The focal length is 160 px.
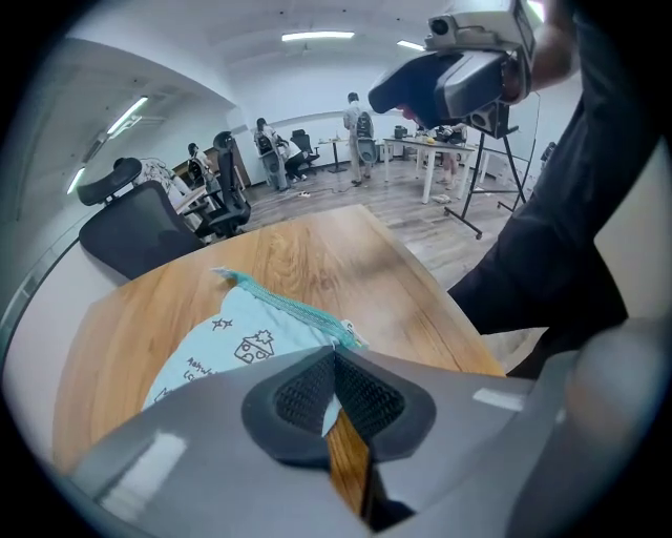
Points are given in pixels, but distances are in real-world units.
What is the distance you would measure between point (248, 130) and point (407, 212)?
3.78m

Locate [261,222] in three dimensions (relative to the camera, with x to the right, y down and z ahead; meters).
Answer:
(-1.027, -0.642, 2.059)

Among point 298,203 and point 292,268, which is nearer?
point 292,268

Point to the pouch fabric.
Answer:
(243,337)

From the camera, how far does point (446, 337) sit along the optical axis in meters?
0.11

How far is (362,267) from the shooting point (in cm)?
17.7

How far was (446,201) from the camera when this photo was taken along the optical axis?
1.77m

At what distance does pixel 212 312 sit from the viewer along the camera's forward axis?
0.494 ft

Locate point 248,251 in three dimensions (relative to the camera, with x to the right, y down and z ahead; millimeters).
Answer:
(-135, -25, 227)

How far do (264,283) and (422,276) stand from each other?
0.18 metres

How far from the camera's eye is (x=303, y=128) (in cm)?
290.1

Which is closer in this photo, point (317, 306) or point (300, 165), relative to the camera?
point (317, 306)

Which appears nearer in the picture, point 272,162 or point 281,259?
point 281,259

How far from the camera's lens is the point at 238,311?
0.14 meters

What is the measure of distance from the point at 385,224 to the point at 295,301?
1602mm

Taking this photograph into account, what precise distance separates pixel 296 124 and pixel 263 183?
163.7 cm

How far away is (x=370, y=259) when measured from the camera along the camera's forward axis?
186 millimetres

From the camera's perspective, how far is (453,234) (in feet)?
4.35
